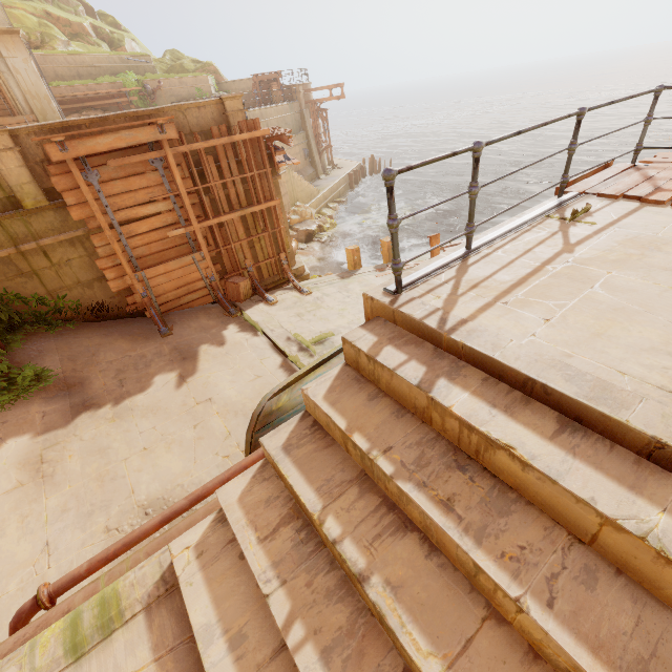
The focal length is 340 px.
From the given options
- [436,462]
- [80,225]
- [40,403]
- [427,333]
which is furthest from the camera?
[80,225]

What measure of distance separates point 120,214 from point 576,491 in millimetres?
10152

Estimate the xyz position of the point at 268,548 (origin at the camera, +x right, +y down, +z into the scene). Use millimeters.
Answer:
(-466, 1462, 2311)

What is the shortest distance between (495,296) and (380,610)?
2.28 metres

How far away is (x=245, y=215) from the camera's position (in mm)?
10414

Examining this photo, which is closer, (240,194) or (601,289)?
(601,289)

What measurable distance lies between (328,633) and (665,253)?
394 centimetres

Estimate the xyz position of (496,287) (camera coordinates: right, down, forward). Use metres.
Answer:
(1.36, -0.42, 2.86)

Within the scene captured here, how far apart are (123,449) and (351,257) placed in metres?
9.65

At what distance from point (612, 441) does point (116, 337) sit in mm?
9794

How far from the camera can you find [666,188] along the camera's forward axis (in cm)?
406

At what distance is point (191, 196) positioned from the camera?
9.18 meters

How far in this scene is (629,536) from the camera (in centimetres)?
145

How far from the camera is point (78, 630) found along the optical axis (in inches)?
94.7

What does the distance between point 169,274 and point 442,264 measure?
8453mm

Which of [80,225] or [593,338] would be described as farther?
[80,225]

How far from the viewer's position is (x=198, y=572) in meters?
2.44

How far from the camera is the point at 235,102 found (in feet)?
29.6

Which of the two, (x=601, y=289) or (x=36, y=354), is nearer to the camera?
(x=601, y=289)

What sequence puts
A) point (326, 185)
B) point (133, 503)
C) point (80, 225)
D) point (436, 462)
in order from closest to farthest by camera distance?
point (436, 462)
point (133, 503)
point (80, 225)
point (326, 185)

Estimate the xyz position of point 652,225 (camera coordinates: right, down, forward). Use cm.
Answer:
(323, -113, 343)

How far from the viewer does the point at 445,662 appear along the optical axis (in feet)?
5.18

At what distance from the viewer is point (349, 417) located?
8.20 feet
